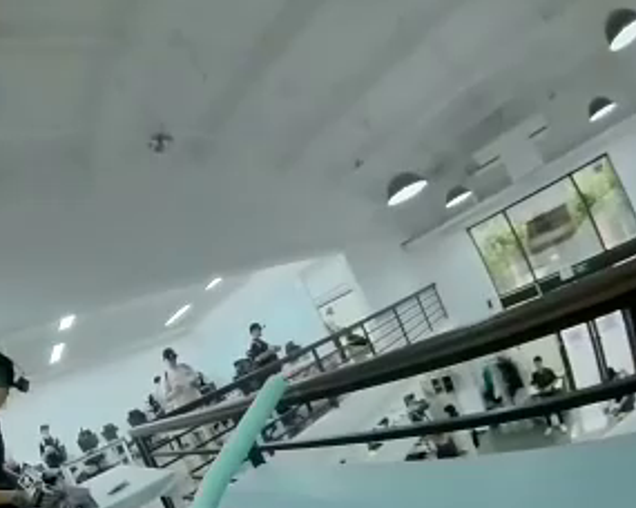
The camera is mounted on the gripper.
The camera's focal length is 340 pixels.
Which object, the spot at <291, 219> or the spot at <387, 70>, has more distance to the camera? spot at <291, 219>
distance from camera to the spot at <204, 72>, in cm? 299
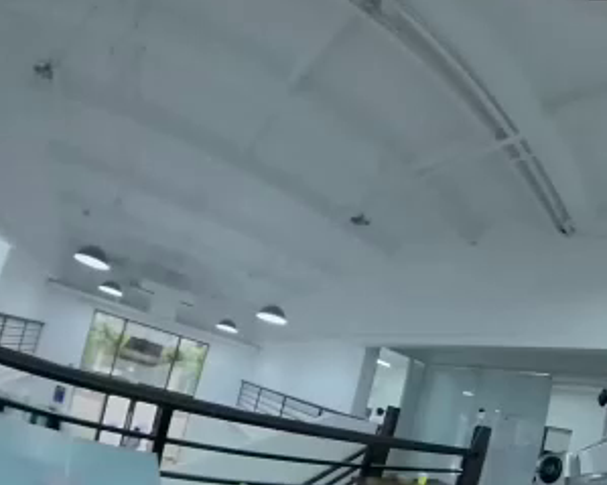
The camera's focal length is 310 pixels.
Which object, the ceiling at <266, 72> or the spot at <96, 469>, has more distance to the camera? ceiling at <266, 72>
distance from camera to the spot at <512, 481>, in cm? 299
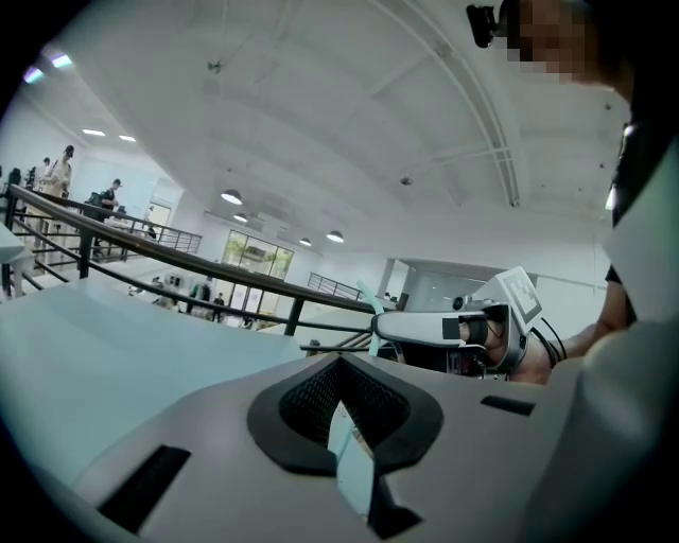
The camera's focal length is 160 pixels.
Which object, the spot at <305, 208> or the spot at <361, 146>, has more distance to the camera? spot at <305, 208>
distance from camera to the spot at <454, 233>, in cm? 298
